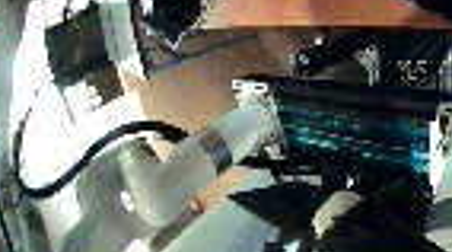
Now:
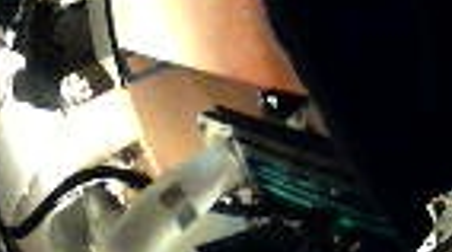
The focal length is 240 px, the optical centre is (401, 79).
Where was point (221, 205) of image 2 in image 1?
[251, 160]
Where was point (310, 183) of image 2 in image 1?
[339, 122]
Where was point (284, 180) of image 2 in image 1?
[314, 126]
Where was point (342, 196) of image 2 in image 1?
[367, 131]
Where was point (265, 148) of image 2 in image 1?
[298, 98]
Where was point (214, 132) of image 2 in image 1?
[250, 91]
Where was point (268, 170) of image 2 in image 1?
[299, 120]
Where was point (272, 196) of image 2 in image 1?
[300, 146]
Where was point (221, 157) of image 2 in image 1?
[255, 112]
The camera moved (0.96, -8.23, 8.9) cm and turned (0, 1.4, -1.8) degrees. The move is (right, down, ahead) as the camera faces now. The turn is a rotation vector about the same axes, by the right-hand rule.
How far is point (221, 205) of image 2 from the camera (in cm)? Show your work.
Same point in image 1: (251, 160)
Lens distortion: too large to triangulate
Depth ≈ 37.0 cm
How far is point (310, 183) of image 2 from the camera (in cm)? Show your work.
Same point in image 1: (339, 122)
Lens distortion: too large to triangulate
Depth ≈ 33.7 cm
